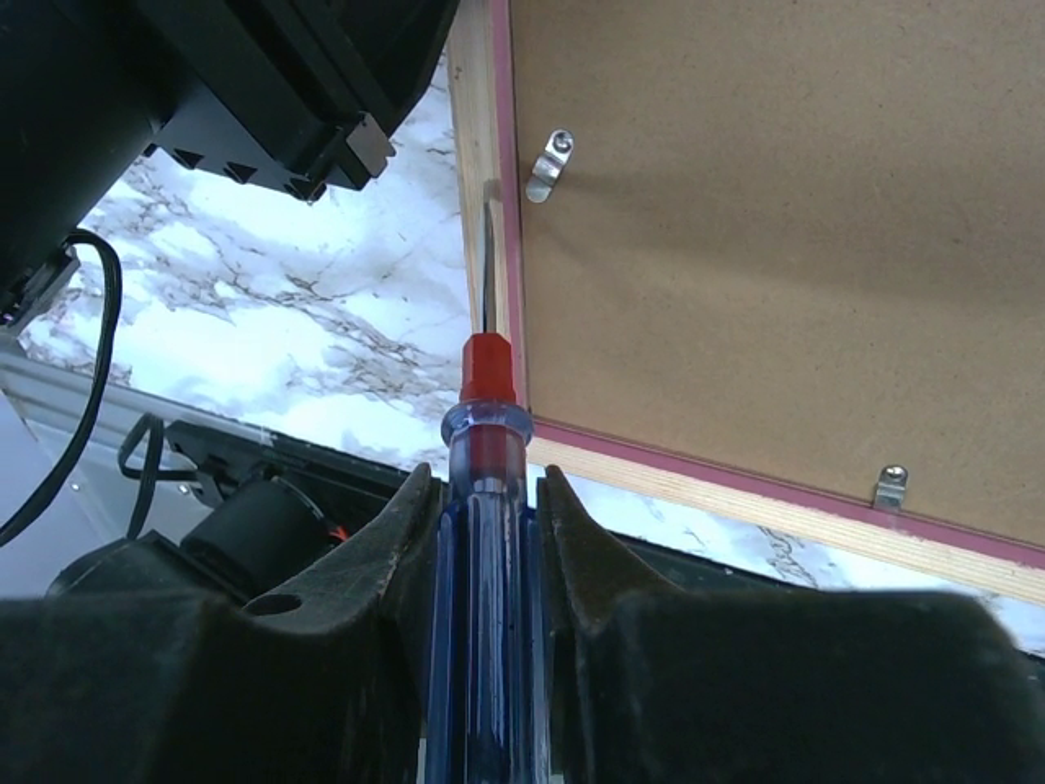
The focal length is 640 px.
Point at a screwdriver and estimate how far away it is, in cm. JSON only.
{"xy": [487, 685], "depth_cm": 10.0}
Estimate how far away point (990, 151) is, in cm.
14.5
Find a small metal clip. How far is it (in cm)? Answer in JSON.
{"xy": [549, 167], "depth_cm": 19.1}
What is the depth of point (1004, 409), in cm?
17.6
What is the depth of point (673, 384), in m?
0.219
